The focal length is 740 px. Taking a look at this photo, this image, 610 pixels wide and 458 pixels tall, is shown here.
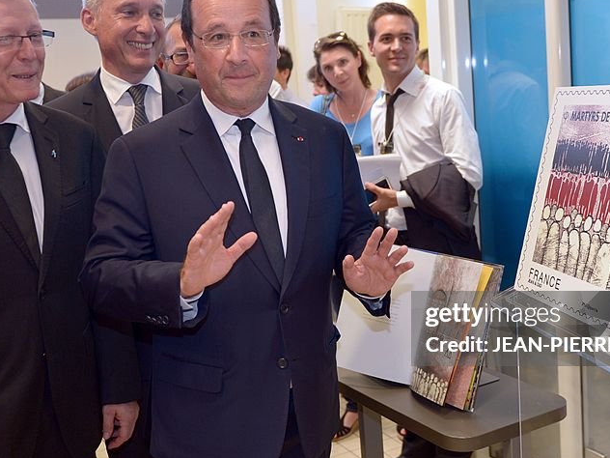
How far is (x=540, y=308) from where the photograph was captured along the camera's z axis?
5.08ft

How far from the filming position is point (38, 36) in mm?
1620

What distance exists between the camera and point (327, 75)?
133 inches

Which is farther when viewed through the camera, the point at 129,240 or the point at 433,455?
the point at 433,455

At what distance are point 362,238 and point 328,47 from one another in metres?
1.94

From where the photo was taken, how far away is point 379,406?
1.77 meters

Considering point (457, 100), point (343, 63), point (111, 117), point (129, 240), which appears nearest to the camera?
point (129, 240)

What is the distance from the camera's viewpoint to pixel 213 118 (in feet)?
4.95

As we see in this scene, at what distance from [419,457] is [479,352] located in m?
1.53

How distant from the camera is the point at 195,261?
4.23 feet

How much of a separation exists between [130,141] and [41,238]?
30 centimetres

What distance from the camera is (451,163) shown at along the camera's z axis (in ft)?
8.70

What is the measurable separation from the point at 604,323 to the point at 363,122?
2.11 m

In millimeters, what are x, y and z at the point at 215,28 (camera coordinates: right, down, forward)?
(-177, -397, 1450)

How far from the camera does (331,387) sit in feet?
5.20

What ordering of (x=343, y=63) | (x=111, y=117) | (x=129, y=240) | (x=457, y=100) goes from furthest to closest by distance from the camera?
1. (x=343, y=63)
2. (x=457, y=100)
3. (x=111, y=117)
4. (x=129, y=240)

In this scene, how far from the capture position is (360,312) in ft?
6.31

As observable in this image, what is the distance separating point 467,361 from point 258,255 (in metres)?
0.56

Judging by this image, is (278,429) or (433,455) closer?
(278,429)

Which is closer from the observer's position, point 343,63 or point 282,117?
point 282,117

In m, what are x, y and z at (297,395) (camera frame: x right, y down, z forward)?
(-0.01, 0.33, 1.48)

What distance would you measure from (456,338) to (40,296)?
904mm

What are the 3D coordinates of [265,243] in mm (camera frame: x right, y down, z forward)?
(-76, 27, 1439)
